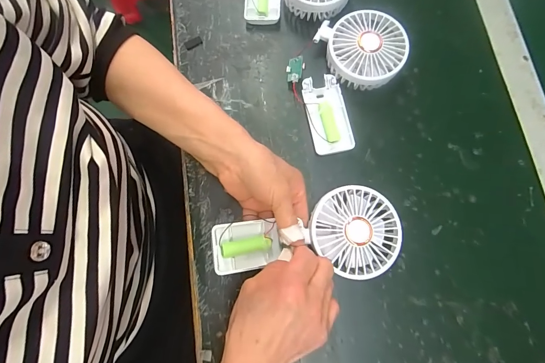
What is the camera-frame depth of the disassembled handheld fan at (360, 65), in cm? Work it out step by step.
Edge pixels: (395, 19), (315, 151)
Actual size across the view: about 18.0 cm
Apparent size = sqrt((395 - 315)^2 + (151 - 19)^2) = 154 px
Focal length: about 310 px
Depth = focal length * actual size / apparent size = 310 * 18.0 / 154 = 36.2 cm
